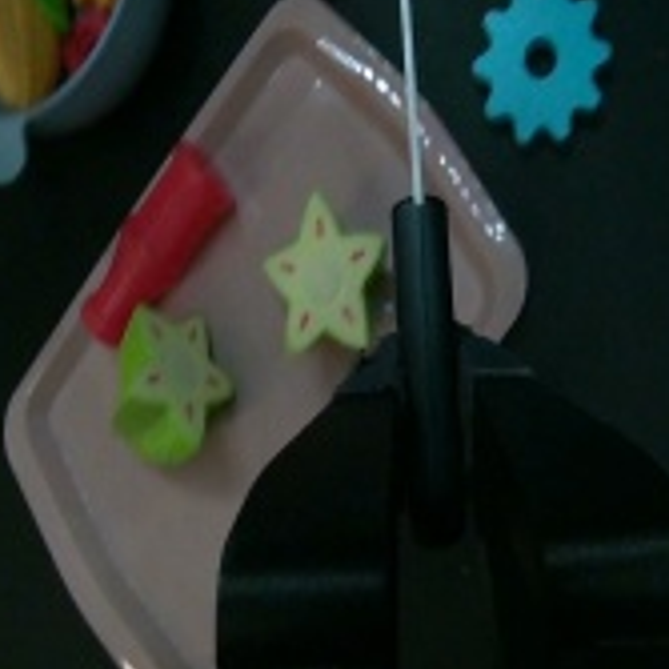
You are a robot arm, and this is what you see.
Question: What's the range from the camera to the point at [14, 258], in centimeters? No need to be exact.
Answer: ~32 centimeters

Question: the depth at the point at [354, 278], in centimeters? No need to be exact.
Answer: ~23 centimeters

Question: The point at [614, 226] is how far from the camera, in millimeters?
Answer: ~226 millimeters

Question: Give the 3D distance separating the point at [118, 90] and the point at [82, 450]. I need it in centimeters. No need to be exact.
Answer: ~12 centimeters

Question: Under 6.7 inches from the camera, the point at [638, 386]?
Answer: no

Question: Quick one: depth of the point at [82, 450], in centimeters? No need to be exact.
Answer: ~30 centimeters

